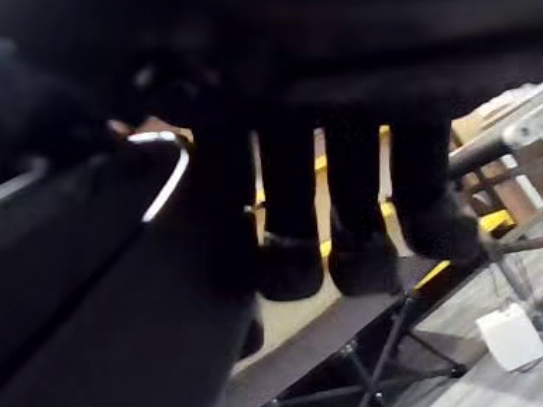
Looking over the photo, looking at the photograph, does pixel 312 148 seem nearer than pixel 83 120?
No

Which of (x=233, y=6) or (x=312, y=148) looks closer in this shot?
(x=233, y=6)

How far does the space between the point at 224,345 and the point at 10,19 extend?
0.070 m

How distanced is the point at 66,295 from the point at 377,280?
74mm

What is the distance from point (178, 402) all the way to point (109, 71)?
0.063m

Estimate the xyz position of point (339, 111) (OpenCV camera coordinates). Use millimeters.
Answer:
(11, -15, 70)

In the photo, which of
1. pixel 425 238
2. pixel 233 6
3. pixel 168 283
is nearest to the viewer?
pixel 233 6

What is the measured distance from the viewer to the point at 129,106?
0.065m

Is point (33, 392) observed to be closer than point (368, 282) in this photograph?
Yes

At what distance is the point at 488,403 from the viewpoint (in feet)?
4.021

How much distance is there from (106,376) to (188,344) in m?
0.016

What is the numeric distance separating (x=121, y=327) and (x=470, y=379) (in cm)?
158.5

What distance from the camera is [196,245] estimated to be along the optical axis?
3.14 inches

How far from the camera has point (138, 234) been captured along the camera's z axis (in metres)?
0.069

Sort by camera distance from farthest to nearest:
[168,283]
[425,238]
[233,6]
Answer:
[425,238], [168,283], [233,6]

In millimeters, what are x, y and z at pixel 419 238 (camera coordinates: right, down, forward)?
(38, 9, 109)

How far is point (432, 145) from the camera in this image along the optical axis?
0.328ft

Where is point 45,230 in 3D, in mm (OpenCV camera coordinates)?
(-30, 4, 57)

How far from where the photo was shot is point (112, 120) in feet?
0.215

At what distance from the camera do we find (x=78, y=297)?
0.204ft

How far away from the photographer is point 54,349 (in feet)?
0.202

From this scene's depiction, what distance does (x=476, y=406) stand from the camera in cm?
124.3

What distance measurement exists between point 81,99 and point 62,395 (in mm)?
47
